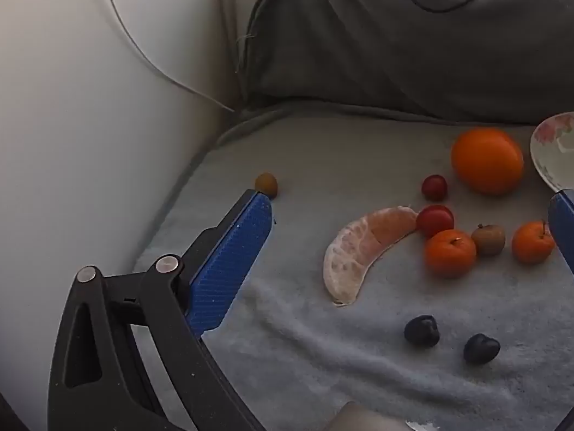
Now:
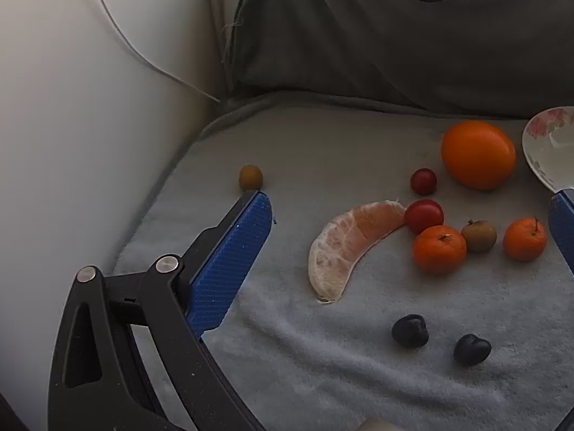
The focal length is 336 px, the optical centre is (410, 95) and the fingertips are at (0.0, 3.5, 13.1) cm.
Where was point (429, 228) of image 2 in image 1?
[440, 232]
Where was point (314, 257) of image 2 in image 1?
[329, 261]
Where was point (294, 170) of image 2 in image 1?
[310, 177]
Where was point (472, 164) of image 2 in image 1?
[482, 169]
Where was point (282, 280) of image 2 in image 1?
[299, 284]
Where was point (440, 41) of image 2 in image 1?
[449, 50]
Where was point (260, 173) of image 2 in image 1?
[275, 181]
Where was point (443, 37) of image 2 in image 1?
[452, 46]
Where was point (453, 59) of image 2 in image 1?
[462, 68]
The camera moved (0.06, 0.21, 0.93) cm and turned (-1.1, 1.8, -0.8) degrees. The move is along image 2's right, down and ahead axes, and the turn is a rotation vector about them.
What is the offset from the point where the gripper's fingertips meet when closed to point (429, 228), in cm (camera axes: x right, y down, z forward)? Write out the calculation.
Match in image 1: (440, 232)
Lens distortion: small
Corrected for the turn = (440, 232) rotated by (1.1, -1.8, 0.8) degrees = (427, 225)
Shift in y = 225 - 228 = -3 px, too small to triangulate
Depth by eye ≈ 24.9 cm
Right of the camera ≈ 1.5 cm
Down from the camera ≈ 10.4 cm
From the fingertips = (right, down, depth) - fingertips = (1.5, 10.4, 24.9) - (0.0, 3.5, 13.1) = (1.5, 6.9, 11.8) cm
Between the fingers? no
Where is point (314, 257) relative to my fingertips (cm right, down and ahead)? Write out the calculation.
Match in image 1: (329, 261)
Lens distortion: too large to triangulate
Depth by eye ≈ 22.3 cm
Right of the camera ≈ -7.2 cm
Down from the camera ≈ 12.1 cm
From the fingertips = (right, down, depth) - fingertips = (-7.2, 12.1, 22.3) - (0.0, 3.5, 13.1) = (-7.2, 8.6, 9.2) cm
Between the fingers? no
